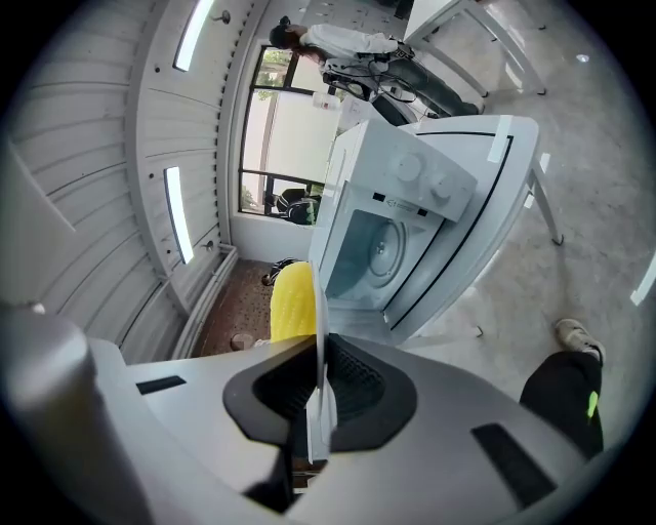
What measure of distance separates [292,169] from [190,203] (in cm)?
198.4

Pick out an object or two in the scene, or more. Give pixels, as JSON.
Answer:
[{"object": "plate", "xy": [320, 307]}, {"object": "corn", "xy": [292, 301]}]

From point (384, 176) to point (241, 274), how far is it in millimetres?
3777

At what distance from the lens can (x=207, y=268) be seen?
277.6 centimetres

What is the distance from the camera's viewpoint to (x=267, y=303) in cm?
296.5

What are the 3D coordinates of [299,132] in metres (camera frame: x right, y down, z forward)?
(-0.534, -2.440, 2.414)

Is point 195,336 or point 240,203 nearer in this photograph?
point 195,336

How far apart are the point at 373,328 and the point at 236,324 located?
2.832m

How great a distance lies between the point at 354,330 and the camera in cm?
39.3

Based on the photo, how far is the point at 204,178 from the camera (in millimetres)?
2046

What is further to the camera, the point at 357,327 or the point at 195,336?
the point at 195,336

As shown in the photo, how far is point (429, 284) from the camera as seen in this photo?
327 millimetres

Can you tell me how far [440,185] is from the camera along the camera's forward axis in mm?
209

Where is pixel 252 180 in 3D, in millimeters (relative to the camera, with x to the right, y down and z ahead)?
(-1596, -1709, 2880)

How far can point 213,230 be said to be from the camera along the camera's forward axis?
2.804 m

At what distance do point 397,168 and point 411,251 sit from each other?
0.220m

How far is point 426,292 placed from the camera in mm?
333

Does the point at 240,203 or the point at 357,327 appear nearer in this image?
the point at 357,327
